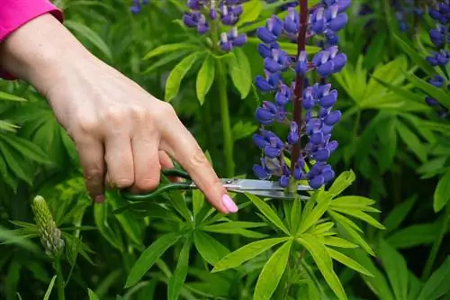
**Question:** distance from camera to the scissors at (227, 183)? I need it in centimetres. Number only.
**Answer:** 84.9

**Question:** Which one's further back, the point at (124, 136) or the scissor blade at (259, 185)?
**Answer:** scissor blade at (259, 185)

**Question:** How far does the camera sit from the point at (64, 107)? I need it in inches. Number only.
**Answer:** 28.9

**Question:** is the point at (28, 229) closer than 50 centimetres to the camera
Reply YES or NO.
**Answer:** NO

